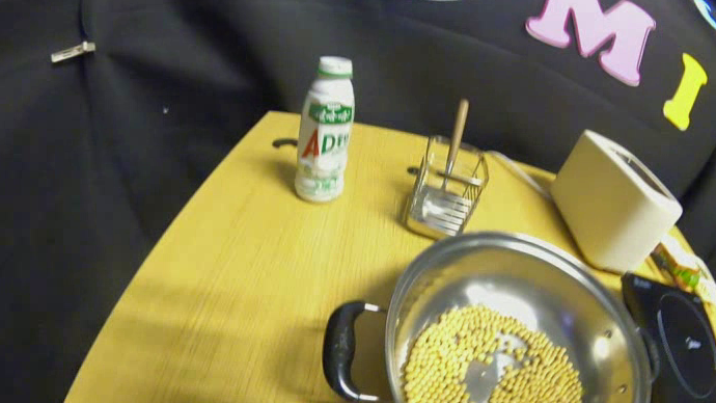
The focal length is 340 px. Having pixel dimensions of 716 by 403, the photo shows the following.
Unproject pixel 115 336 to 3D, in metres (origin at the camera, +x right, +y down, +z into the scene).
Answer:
(-0.207, 0.121, 0.205)

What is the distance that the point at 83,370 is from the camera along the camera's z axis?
0.549ft

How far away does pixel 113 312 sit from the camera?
223 millimetres

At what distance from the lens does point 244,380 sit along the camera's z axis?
0.207m

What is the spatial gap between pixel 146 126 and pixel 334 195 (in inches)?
20.94

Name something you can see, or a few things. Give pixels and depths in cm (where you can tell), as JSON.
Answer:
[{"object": "wooden-handled utensil", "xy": [458, 129], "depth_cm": 42.2}, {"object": "wooden table", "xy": [204, 316], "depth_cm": 24.9}, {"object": "steel pot", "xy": [598, 337], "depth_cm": 25.5}, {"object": "green-labelled bottle", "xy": [325, 129], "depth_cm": 35.7}, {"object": "black induction cooktop", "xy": [682, 368]}]

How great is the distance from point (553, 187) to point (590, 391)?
44.3cm

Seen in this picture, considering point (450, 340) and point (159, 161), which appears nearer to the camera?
point (450, 340)

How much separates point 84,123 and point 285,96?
17.47 inches

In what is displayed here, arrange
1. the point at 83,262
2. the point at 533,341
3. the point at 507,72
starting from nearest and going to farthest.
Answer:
the point at 533,341
the point at 83,262
the point at 507,72

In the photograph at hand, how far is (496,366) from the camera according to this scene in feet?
0.828

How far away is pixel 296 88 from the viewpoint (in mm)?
656

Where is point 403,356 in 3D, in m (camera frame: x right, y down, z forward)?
(0.040, 0.141, 0.241)

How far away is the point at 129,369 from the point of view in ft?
0.606

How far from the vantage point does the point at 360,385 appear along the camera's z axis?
22.4 cm

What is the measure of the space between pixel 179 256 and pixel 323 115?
225mm

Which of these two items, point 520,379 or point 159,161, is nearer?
point 520,379

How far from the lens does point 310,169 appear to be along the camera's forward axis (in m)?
0.387
